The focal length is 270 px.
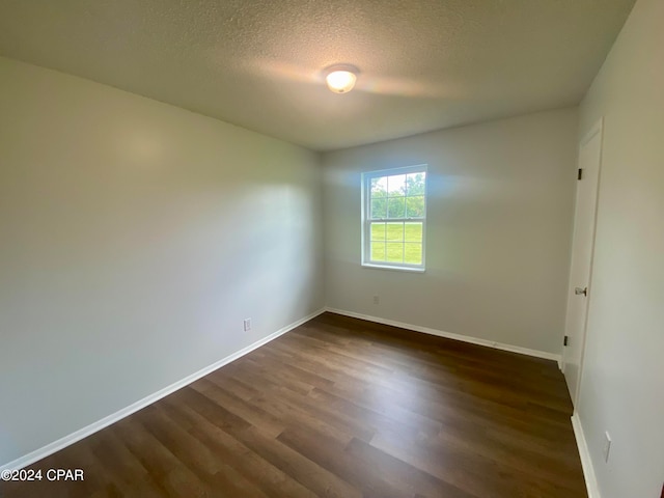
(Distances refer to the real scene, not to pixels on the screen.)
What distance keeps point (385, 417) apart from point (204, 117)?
2935 mm

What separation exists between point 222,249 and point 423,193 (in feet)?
7.83

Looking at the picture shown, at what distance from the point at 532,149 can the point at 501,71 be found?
3.83ft

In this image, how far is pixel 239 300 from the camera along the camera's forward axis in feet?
9.48

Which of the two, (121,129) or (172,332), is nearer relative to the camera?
(121,129)

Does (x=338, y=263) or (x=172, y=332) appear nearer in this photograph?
(x=172, y=332)

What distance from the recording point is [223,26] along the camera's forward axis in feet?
4.42

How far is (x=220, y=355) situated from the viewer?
2.74m

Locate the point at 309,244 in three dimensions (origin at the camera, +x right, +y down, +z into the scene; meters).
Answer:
(-0.32, -0.07, 3.87)

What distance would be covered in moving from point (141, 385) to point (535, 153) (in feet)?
13.2

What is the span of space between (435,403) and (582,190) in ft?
6.73

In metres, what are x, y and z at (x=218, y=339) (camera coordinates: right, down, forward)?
(-1.13, 0.91, 2.70)

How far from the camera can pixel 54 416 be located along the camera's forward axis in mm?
1763

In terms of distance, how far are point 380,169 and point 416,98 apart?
134 cm

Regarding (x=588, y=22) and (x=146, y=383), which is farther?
(x=146, y=383)

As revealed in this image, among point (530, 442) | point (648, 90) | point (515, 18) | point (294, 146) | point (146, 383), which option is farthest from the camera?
point (294, 146)

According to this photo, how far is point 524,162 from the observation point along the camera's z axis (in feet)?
8.68

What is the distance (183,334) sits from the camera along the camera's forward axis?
95.1 inches

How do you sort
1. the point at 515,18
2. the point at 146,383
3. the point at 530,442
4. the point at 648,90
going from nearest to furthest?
the point at 648,90 < the point at 515,18 < the point at 530,442 < the point at 146,383

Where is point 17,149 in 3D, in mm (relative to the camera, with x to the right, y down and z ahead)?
(-1829, -576, 1574)

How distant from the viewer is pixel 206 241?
2.55 m

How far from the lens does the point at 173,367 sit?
7.77 ft

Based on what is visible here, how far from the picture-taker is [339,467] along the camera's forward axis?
1585mm
